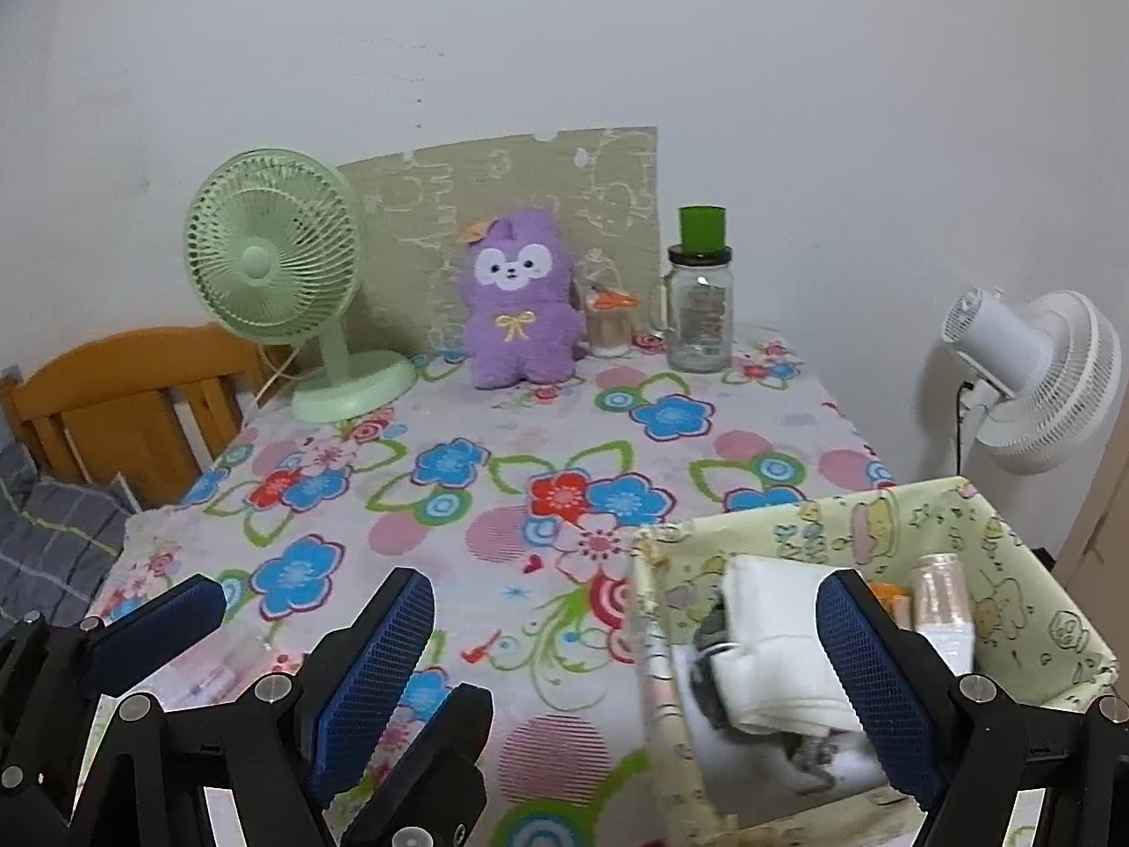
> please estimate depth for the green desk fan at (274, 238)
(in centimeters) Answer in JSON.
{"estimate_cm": 41.9}
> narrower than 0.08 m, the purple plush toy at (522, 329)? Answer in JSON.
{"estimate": false}
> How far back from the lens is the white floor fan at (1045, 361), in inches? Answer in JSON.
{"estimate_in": 22.5}
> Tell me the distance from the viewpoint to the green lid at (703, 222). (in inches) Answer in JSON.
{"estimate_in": 21.3}
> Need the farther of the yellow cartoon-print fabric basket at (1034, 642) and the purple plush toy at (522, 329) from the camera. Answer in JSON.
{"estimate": "purple plush toy"}
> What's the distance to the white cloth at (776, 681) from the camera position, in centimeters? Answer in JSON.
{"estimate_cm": 18.8}
